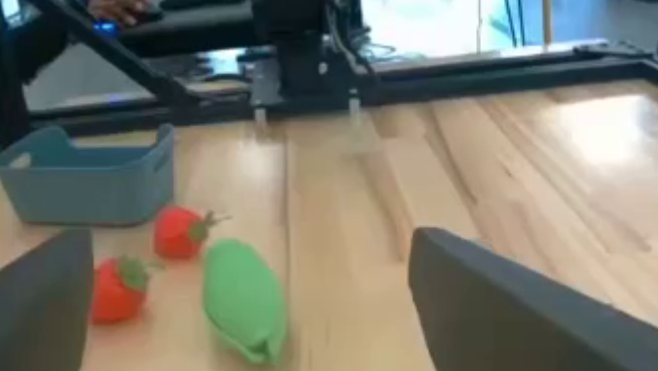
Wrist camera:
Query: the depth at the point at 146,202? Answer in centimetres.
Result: Approximately 52.5 centimetres
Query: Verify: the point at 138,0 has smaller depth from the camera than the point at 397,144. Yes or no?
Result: No
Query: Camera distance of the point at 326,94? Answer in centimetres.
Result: Approximately 74.8 centimetres
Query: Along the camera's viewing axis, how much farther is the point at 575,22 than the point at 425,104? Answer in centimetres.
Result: Approximately 296.4 centimetres
